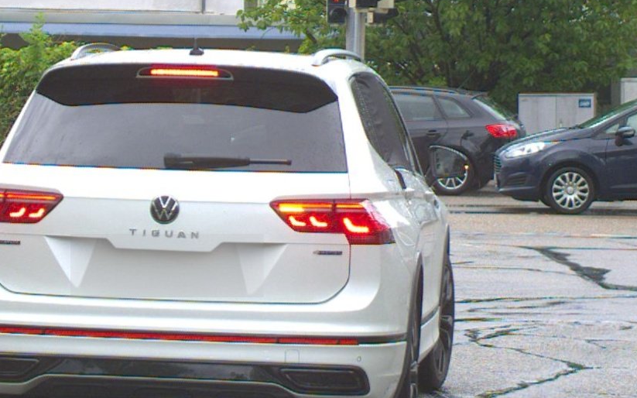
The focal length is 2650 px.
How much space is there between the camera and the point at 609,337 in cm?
1675

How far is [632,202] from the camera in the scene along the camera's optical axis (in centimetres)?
3028

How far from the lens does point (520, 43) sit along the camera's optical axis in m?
40.2

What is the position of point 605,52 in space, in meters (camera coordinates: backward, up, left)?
(-40.04, 2.20, -4.32)

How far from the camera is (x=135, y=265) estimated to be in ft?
31.6

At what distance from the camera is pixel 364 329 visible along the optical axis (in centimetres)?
959

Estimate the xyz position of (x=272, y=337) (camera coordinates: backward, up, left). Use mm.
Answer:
(-9540, -494, 168)

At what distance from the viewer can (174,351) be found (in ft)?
31.2

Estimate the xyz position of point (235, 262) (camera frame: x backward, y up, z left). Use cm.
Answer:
(-963, -23, 30)

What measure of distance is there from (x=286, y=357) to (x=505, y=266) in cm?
1259

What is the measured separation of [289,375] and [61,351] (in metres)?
0.83

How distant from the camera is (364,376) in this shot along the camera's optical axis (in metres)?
9.55

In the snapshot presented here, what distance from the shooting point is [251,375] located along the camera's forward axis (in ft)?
31.2

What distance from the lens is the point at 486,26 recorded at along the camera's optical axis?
3939cm

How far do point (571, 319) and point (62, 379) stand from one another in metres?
8.65
